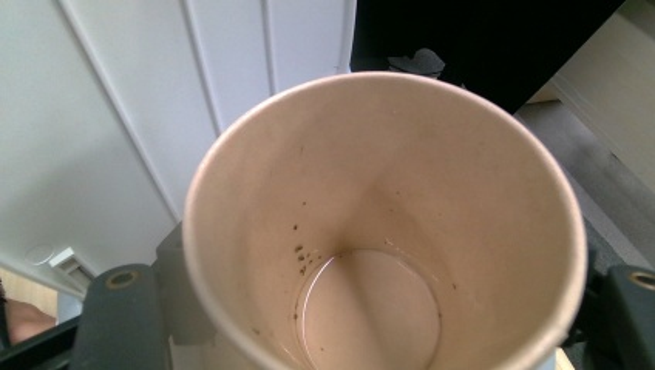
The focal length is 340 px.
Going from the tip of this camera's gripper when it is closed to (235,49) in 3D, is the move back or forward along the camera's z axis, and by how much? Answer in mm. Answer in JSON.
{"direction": "forward", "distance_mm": 21}

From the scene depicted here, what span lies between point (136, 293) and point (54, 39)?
77 mm

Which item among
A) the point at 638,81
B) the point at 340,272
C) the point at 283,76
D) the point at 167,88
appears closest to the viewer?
the point at 167,88

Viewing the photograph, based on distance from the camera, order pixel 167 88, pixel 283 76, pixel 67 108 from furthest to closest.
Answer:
pixel 283 76
pixel 167 88
pixel 67 108

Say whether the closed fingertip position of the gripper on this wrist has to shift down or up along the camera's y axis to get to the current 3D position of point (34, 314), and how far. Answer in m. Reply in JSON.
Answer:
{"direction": "down", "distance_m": 0.096}

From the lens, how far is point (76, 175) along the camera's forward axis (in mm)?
107

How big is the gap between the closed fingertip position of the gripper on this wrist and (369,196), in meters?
0.037

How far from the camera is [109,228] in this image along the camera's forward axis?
4.88 inches

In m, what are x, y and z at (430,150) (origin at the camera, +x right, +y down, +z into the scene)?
(0.032, -0.011, 0.105)

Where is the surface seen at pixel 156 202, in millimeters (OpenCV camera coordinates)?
(-70, 8, 137)

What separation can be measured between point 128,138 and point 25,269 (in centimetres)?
5.1

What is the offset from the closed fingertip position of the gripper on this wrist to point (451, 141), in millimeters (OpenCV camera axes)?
(26, -19, -18)

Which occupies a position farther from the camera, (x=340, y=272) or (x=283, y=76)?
(x=340, y=272)

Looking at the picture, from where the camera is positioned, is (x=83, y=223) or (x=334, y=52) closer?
(x=83, y=223)

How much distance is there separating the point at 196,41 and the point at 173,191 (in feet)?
0.204

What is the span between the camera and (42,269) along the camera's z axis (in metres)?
0.108

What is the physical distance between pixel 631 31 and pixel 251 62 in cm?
157.5

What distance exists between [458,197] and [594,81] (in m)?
1.621

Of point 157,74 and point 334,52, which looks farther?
point 334,52

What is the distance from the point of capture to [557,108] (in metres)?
1.788

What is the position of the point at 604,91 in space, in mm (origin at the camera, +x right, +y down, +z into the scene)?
(1071, -358, 1284)

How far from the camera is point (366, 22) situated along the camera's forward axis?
1.396 meters

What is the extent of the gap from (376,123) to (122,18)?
0.083 metres

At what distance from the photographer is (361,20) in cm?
138.0

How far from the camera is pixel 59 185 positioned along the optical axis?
10.4 cm

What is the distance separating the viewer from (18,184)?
0.095 m

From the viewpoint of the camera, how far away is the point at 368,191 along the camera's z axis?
0.145 meters
